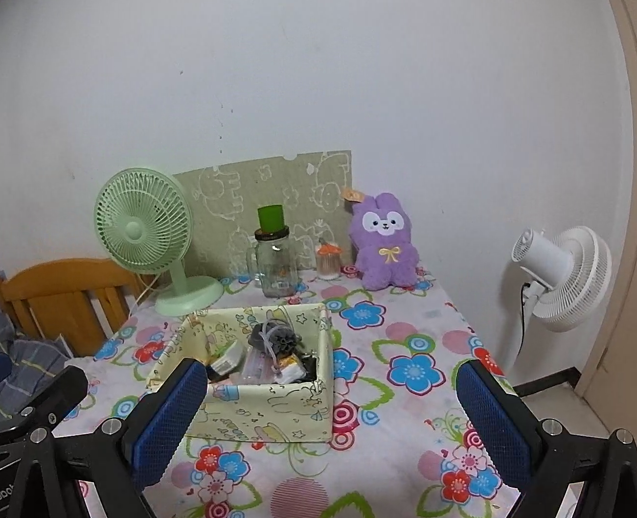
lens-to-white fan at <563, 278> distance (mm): 558
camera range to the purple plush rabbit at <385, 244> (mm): 609
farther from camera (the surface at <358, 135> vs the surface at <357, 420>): surface at <358, 135>
